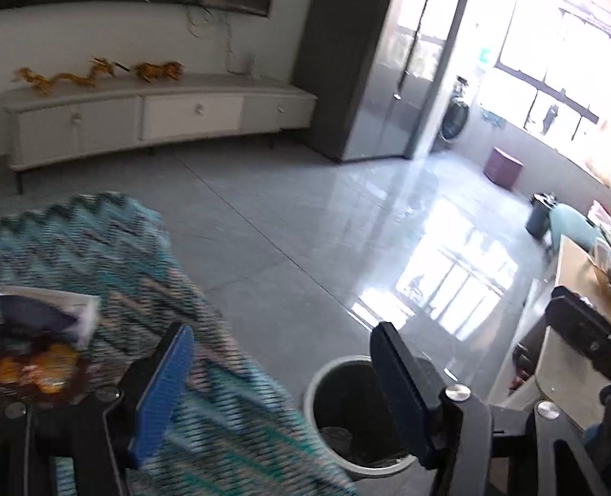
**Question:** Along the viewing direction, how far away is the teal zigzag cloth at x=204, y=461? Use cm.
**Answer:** 23.5 centimeters

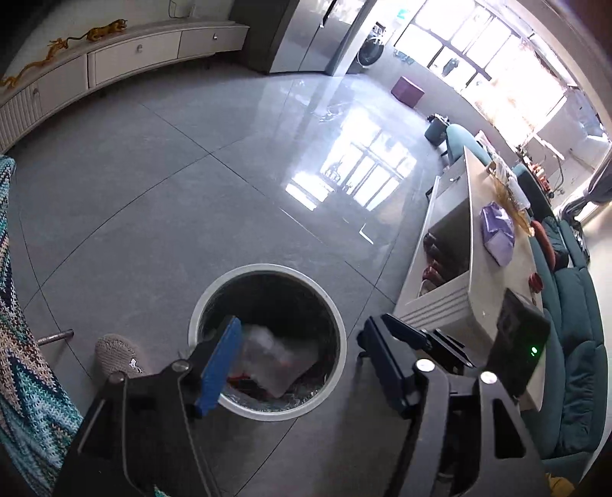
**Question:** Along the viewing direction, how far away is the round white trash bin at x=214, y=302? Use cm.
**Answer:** 34.4 centimeters

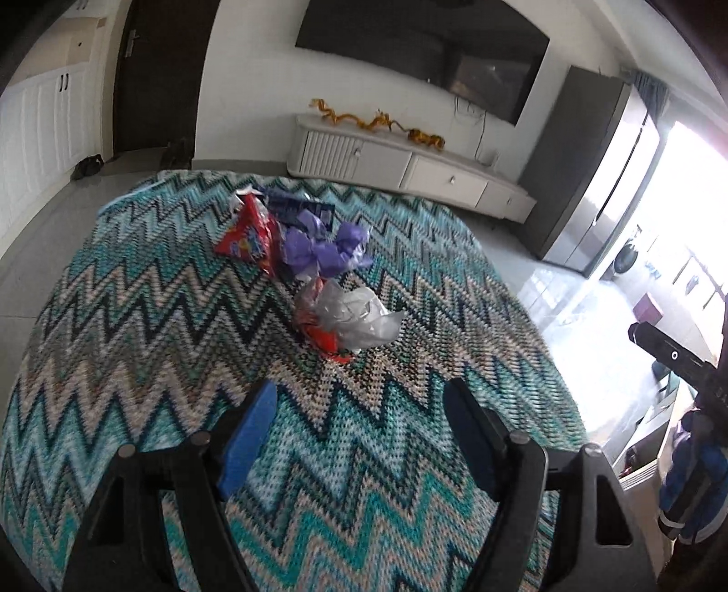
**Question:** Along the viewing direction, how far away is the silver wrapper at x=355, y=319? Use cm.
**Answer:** 20.0 centimeters

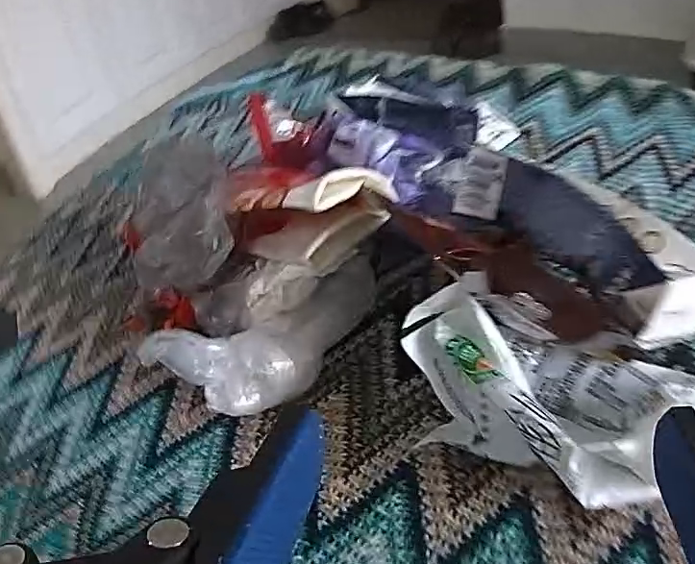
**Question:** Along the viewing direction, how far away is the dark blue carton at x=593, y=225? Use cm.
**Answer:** 22.0 centimeters

